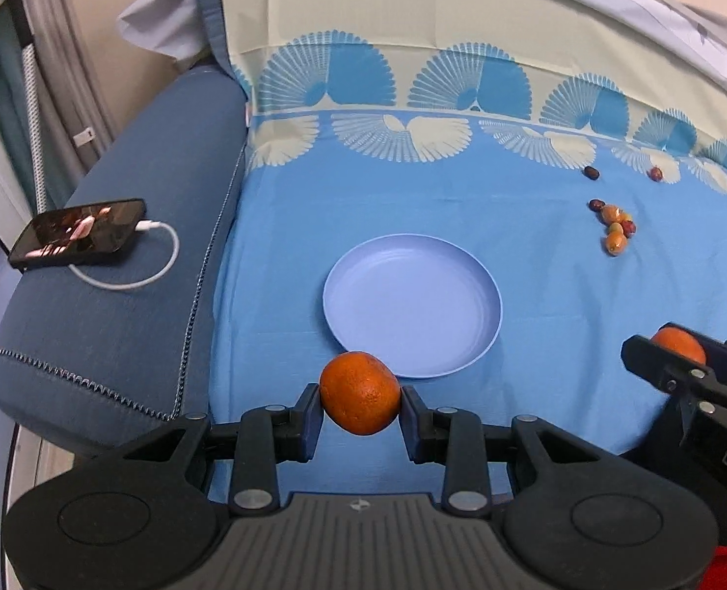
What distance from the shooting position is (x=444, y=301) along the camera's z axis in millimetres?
428

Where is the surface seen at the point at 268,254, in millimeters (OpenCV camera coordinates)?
(-129, -55, 483)

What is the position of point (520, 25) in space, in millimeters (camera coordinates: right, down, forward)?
(324, -562, 552)

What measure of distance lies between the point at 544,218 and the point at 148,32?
829 millimetres

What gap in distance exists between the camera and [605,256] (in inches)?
18.79

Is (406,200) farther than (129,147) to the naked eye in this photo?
Yes

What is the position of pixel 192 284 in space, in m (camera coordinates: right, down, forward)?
(-0.194, -0.013, 0.383)

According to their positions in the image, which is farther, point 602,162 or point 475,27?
point 602,162

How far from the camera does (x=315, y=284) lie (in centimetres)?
45.4

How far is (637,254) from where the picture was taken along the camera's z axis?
47.9 cm

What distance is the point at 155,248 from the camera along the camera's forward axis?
31.0 centimetres

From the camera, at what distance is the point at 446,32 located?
0.572 m

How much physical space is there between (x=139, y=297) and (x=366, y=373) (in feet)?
0.819

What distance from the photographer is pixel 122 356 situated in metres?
0.252

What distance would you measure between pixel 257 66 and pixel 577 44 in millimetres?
687

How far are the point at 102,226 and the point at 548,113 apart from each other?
86.0 cm

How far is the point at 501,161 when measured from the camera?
621 mm

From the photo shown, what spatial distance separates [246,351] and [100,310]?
174 millimetres

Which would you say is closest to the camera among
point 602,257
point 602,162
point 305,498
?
point 305,498

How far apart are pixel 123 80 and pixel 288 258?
0.838 metres

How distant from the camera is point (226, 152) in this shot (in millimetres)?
522

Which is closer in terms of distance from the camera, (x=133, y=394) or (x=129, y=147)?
(x=133, y=394)

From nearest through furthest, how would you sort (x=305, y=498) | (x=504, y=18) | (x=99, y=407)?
(x=305, y=498) → (x=99, y=407) → (x=504, y=18)
